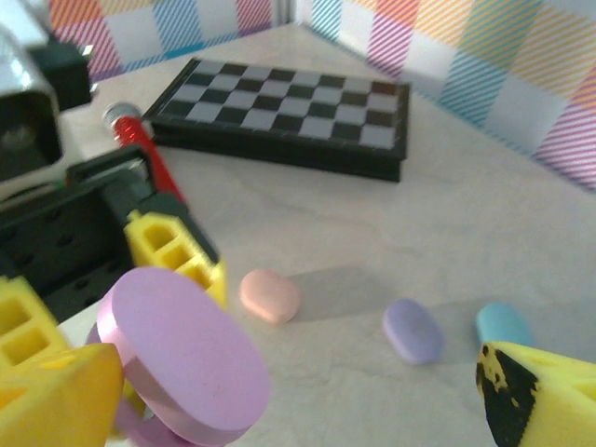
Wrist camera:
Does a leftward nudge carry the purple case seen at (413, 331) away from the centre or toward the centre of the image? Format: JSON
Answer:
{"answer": "toward the centre"}
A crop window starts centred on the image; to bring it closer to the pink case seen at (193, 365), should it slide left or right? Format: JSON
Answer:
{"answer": "left"}
